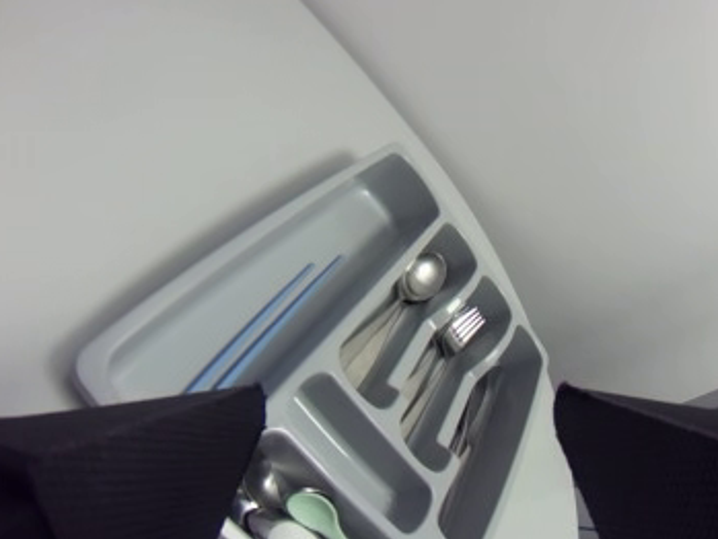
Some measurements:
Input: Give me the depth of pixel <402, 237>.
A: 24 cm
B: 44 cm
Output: B: 44 cm
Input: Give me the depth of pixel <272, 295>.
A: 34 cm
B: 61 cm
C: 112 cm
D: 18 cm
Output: A: 34 cm
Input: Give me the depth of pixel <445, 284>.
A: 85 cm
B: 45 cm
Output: B: 45 cm
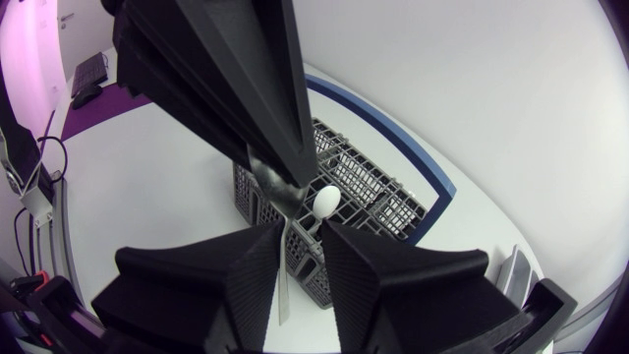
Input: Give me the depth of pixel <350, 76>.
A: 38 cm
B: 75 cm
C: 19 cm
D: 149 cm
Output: B: 75 cm
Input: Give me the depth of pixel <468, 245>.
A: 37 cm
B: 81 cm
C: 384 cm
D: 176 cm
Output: A: 37 cm
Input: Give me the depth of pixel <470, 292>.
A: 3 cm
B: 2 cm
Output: A: 3 cm
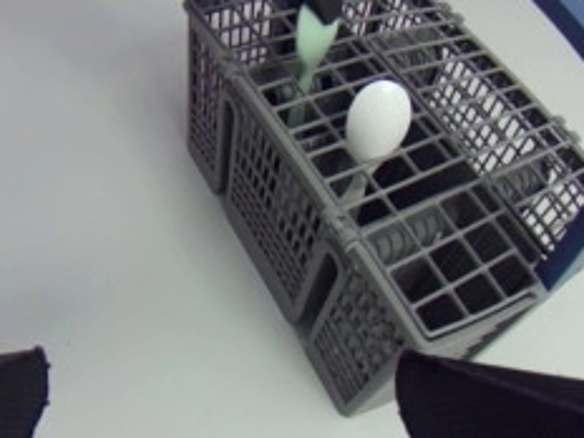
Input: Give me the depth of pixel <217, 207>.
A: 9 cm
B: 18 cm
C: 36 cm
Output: C: 36 cm
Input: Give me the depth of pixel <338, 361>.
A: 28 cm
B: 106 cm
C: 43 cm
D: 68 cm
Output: A: 28 cm
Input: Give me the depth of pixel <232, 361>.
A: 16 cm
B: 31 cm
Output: B: 31 cm
